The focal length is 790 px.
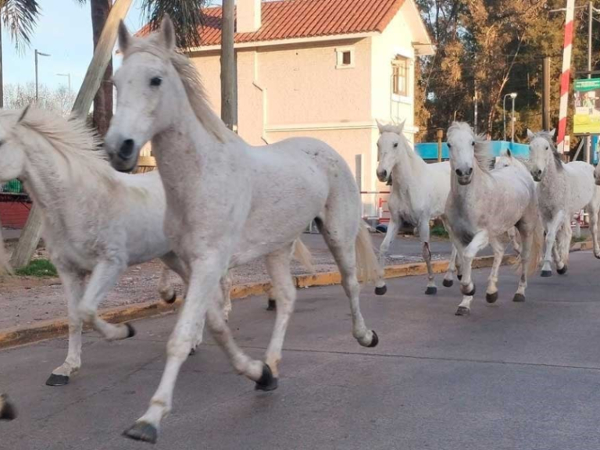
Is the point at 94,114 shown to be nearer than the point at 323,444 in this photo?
No

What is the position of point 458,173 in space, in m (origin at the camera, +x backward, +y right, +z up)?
(-8.77, 1.75, 0.57)

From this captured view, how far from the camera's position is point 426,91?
47.6 metres

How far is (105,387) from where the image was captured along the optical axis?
18.4 feet

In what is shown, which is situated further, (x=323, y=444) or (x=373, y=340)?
(x=373, y=340)

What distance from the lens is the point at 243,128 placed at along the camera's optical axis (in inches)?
1304

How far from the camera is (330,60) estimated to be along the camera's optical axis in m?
31.2

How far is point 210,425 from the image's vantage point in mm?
4654

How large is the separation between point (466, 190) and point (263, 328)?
2932 mm

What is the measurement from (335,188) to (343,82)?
25565 millimetres

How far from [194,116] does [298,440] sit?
1985mm

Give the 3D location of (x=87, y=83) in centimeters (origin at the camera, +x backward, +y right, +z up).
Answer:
(-1158, -316, 209)

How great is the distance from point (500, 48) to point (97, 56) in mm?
37913

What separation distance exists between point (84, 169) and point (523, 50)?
144 feet

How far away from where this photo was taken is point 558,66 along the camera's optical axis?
43816 mm

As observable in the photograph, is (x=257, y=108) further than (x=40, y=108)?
Yes

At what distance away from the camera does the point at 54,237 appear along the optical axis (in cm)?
580

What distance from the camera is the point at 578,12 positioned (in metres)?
43.2

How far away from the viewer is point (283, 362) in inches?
250

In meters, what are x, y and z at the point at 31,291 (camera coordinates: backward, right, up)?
(-9.71, -3.35, -0.83)

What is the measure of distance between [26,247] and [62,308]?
3.10 m

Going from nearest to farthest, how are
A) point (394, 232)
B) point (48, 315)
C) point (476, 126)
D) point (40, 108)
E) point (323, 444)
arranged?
point (323, 444), point (40, 108), point (48, 315), point (394, 232), point (476, 126)

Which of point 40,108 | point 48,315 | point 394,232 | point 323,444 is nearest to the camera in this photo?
point 323,444
